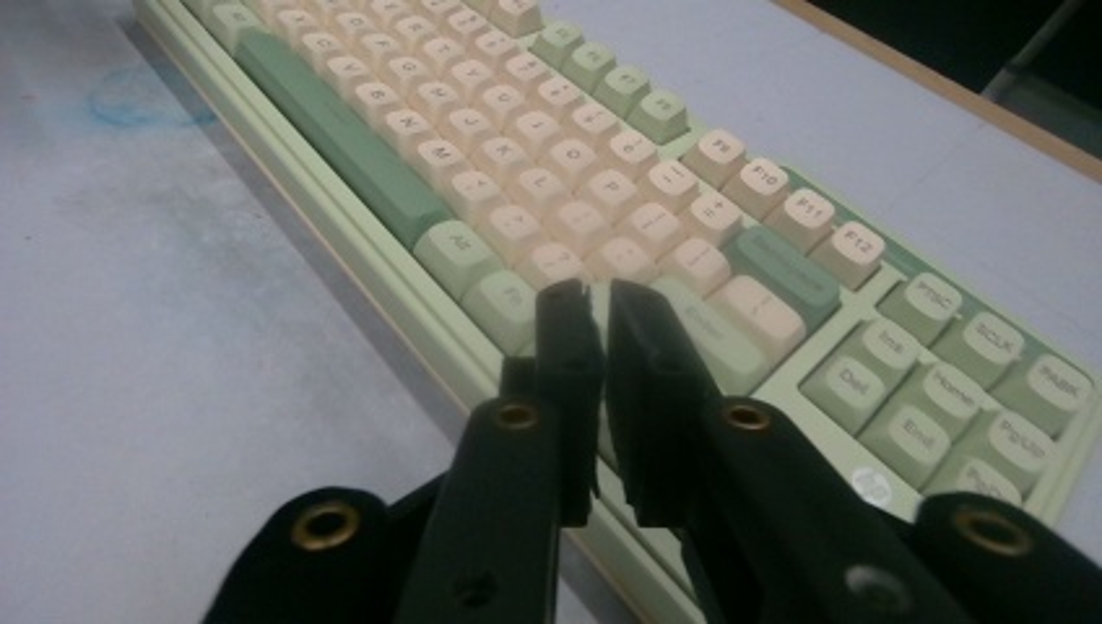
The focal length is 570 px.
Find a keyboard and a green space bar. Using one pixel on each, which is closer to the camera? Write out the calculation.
Keyboard: at (484, 157), depth ≈ 18.7 cm
Green space bar: at (406, 206), depth ≈ 16.7 cm
Compare the depths: 16.7 < 18.7
Answer: green space bar
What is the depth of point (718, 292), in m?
0.17
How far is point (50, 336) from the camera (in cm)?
15.1
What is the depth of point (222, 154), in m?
0.21
